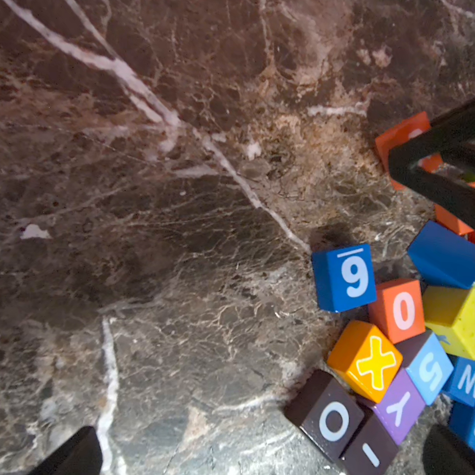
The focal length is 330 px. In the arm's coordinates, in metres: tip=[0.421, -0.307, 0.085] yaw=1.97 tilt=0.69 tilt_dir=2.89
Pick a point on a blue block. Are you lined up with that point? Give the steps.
Blue block: pixel (450, 261)
Going straight down, the gripper lands at: (197, 381)
Gap right in the picture ≈ 0.151 m
Gap up in the picture ≈ 0.054 m
Picture right, in the arm's axes = (cos(yaw), sin(yaw)) = (cos(1.97), sin(1.97)) = (-0.389, 0.921)
Picture up, in the arm's axes = (-sin(yaw), cos(yaw)) = (-0.921, -0.389)
Move = gap right * picture right + gap up * picture up = 0.151 * (-0.389, 0.921) + 0.054 * (-0.921, -0.389) = (-0.108, 0.118) m
New position = tip + move = (0.421, -0.307) + (-0.108, 0.118) = (0.313, -0.189) m
Distance to move = sqrt((-0.108)^2 + 0.118^2) = 0.160 m
Lined up (within 0.02 m)? 0.160 >= 0.02, so no
